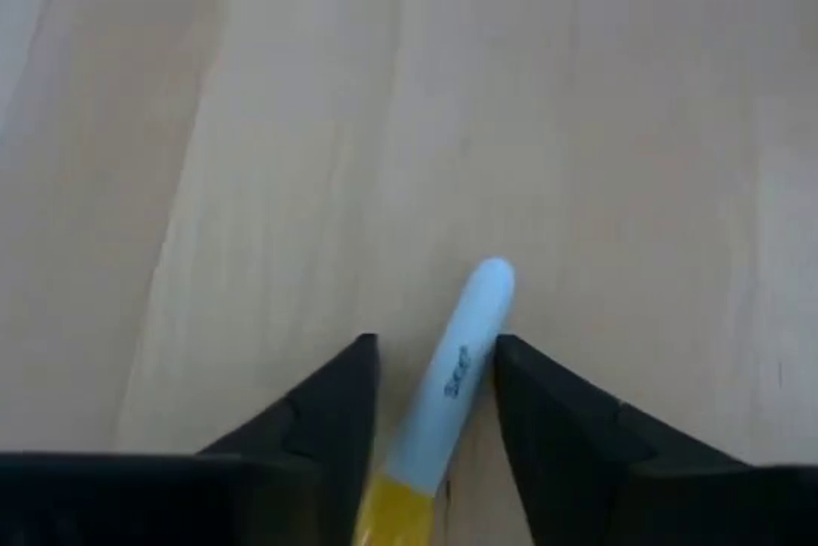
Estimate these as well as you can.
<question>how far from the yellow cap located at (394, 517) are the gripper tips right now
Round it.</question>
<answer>About 3 cm.</answer>
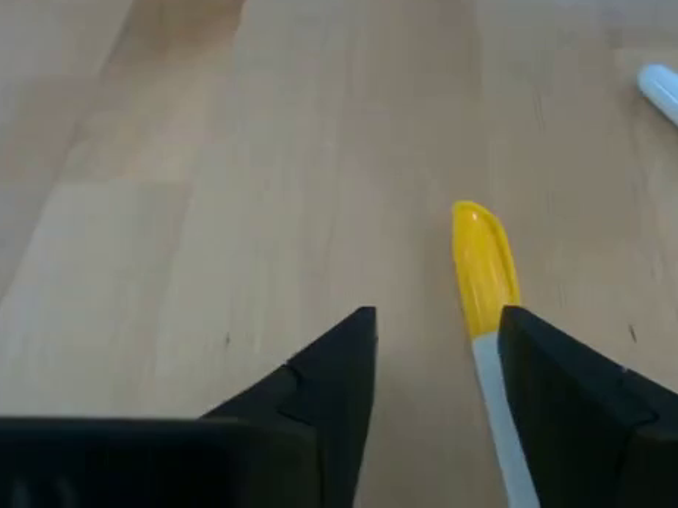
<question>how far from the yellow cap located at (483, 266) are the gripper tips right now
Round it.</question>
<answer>About 2 cm.</answer>
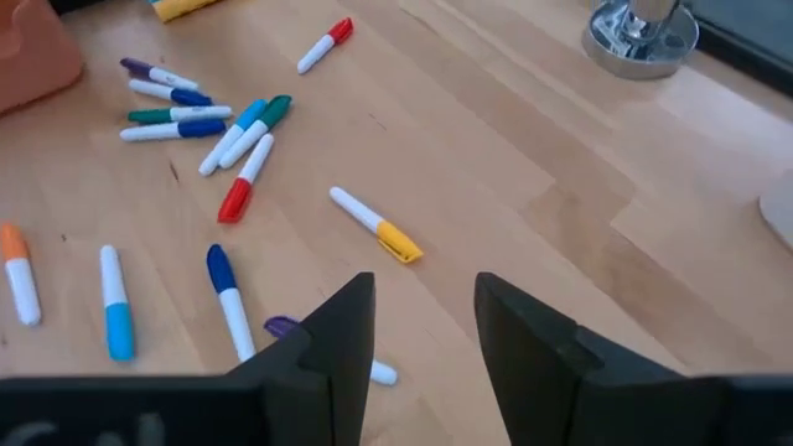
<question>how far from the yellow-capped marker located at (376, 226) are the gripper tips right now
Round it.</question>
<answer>About 18 cm.</answer>
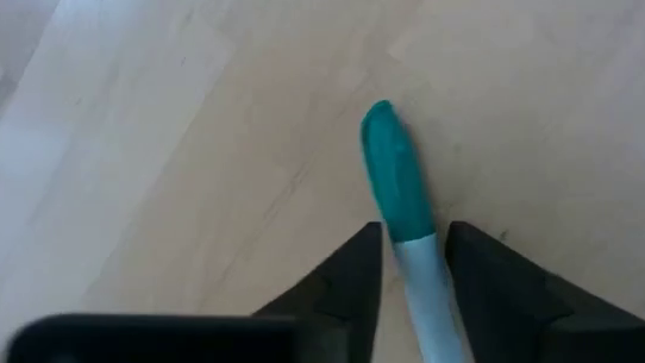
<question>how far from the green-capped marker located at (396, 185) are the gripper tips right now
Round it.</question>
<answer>About 2 cm.</answer>
